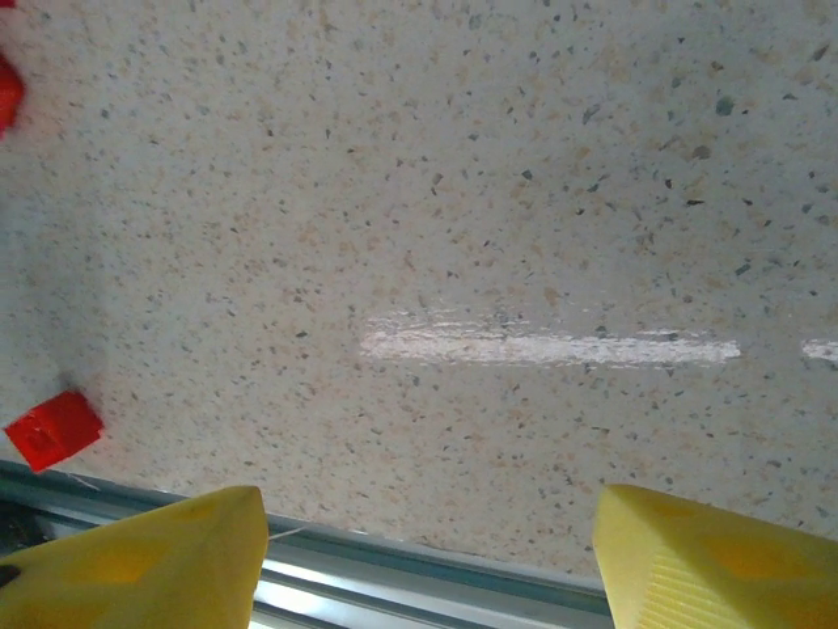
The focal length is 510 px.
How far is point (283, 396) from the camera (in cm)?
21.2
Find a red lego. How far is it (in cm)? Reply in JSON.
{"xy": [62, 425], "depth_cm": 26.8}
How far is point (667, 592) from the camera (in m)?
0.068
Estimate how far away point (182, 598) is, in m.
0.063
